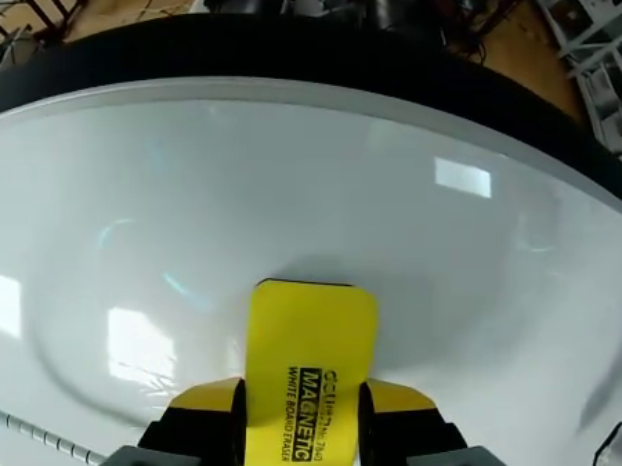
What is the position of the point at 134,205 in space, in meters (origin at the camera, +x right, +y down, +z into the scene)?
(-0.089, -0.016, 0.129)

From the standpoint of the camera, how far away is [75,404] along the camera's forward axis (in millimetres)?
108

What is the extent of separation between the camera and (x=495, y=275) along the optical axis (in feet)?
0.464

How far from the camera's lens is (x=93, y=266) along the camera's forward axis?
0.122m

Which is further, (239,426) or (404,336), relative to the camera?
(404,336)

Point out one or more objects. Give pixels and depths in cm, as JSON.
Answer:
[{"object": "eraser", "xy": [310, 361], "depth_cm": 9.2}]

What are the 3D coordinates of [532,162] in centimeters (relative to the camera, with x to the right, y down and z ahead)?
(15.4, -5.3, 15.5)

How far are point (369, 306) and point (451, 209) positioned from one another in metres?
0.081

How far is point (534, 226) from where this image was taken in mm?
149

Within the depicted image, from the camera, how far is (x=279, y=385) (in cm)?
8.9

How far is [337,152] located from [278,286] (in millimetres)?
78

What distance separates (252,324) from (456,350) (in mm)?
112

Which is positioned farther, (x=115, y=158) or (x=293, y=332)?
(x=115, y=158)

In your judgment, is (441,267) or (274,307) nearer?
(274,307)

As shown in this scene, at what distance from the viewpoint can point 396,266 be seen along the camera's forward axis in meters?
0.136

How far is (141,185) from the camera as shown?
130mm

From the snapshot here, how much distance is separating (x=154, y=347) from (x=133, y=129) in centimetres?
11.8

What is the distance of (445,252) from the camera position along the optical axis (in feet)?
0.459
